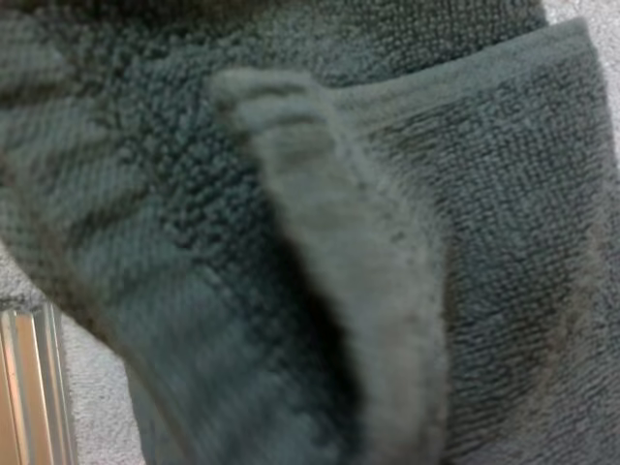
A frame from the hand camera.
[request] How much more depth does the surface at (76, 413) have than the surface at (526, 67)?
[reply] about 0.05 meters
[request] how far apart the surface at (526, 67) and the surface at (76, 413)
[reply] about 0.17 meters
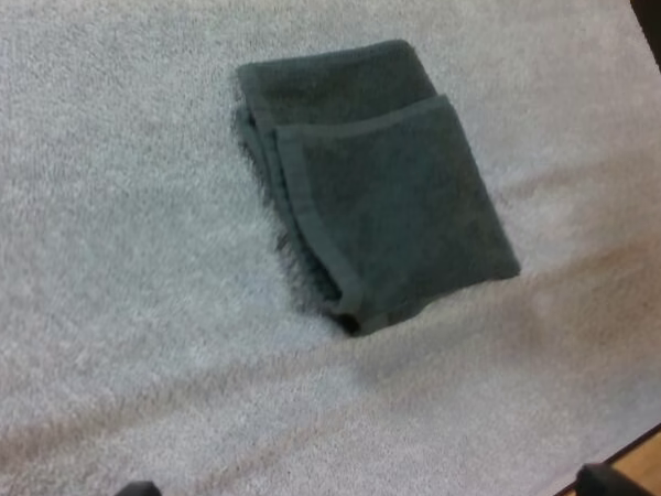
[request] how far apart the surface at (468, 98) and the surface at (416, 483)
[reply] about 0.25 meters
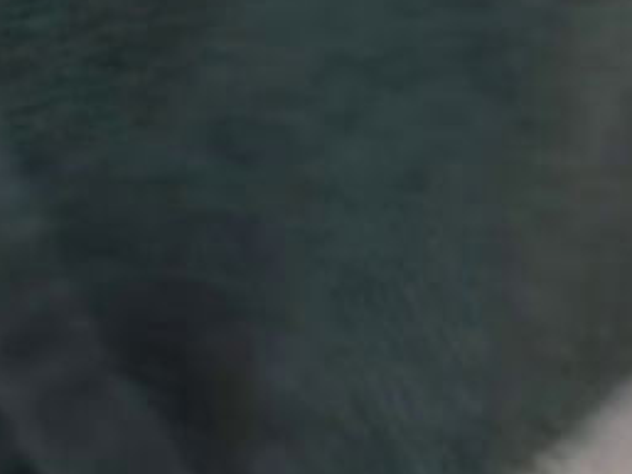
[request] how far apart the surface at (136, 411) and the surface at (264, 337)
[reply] about 0.02 meters
